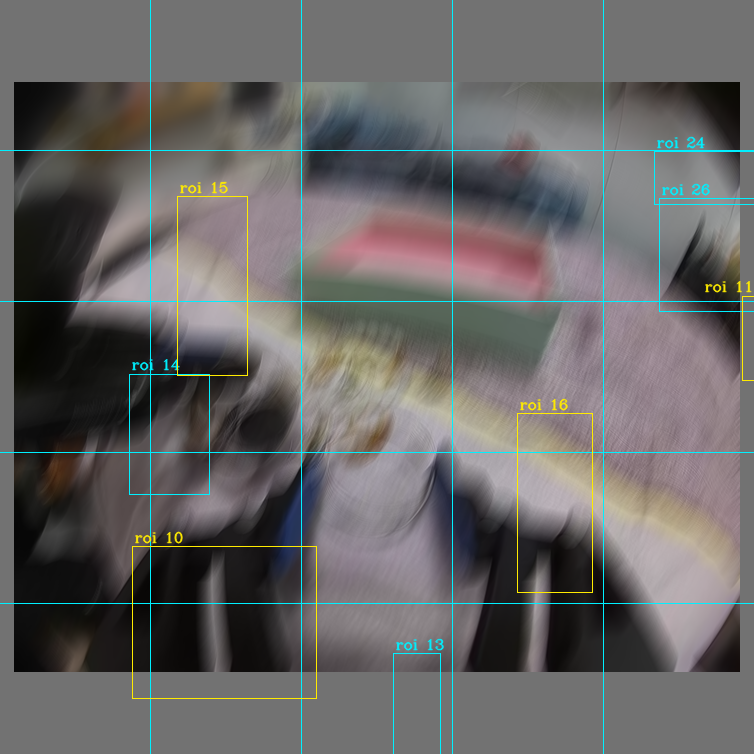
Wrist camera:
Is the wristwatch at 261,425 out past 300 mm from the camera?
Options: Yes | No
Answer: No
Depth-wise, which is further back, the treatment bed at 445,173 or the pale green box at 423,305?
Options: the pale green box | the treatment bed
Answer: the treatment bed
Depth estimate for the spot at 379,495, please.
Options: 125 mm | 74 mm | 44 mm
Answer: 125 mm
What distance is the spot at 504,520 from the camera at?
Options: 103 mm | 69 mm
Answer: 69 mm
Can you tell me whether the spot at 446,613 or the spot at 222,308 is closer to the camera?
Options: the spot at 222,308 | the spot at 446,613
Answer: the spot at 446,613
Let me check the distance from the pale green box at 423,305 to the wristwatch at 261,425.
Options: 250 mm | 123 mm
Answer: 123 mm
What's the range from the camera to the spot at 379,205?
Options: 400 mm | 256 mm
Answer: 400 mm
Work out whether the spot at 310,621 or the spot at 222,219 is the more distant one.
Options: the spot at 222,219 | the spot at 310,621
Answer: the spot at 222,219
